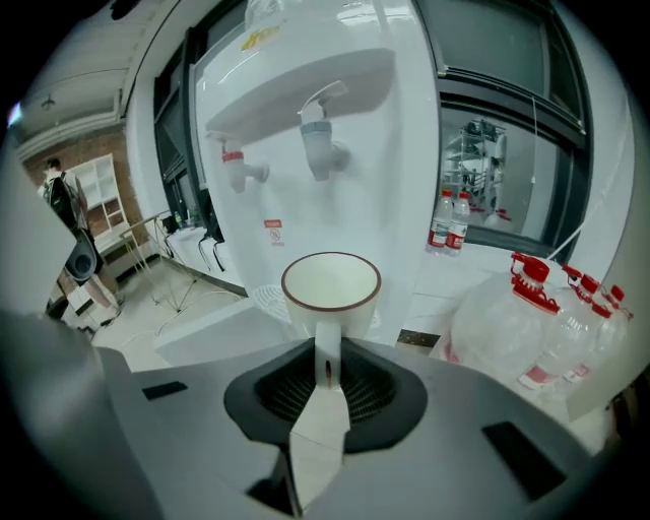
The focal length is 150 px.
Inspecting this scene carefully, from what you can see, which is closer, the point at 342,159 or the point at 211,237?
the point at 342,159

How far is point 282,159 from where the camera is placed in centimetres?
17.8

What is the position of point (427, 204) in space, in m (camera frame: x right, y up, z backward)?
(0.097, 0.055, -0.125)

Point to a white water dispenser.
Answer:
(335, 103)

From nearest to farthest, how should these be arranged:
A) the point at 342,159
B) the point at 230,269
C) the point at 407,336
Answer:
the point at 342,159
the point at 407,336
the point at 230,269

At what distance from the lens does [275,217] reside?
0.228m

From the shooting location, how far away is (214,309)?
93.5cm

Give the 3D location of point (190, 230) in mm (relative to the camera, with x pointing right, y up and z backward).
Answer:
(-1523, 370, -1384)

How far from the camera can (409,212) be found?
0.137 metres

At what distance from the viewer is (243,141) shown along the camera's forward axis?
0.177 meters

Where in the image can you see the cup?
(330, 289)

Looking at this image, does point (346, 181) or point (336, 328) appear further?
point (346, 181)

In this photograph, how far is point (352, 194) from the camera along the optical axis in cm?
16.9

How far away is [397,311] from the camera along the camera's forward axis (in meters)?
0.200

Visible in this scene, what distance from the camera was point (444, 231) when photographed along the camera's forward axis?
52.3 cm

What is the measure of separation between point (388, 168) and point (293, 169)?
0.119m

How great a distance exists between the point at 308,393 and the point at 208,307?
48.68 inches

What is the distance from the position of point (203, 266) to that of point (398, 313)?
1.403 metres
